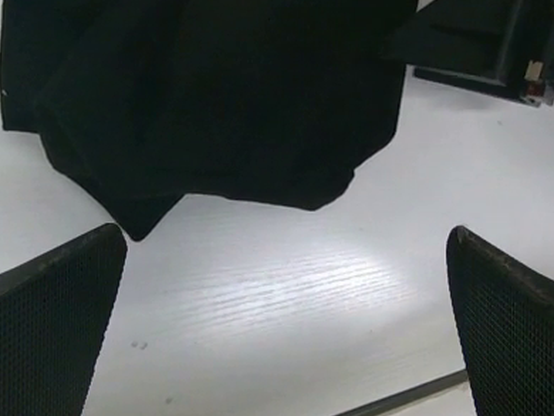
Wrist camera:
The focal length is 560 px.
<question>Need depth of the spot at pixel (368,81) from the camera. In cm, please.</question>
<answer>The estimated depth of the spot at pixel (368,81) from the camera is 33.3 centimetres.</answer>
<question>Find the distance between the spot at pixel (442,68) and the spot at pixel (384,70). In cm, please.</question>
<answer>The distance from the spot at pixel (442,68) to the spot at pixel (384,70) is 4.8 centimetres.</answer>
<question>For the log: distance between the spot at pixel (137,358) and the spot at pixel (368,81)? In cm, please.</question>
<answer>The spot at pixel (137,358) and the spot at pixel (368,81) sit about 20.9 centimetres from each other.</answer>
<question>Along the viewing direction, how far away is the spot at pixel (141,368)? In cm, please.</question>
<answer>The distance from the camera to the spot at pixel (141,368) is 32.2 centimetres.</answer>
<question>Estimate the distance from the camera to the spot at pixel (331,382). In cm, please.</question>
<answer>The distance from the camera to the spot at pixel (331,382) comes out to 38.5 centimetres.</answer>
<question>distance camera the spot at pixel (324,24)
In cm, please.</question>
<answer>The camera is separated from the spot at pixel (324,24) by 30.0 centimetres.</answer>
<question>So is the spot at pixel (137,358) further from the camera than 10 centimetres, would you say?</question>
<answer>Yes</answer>
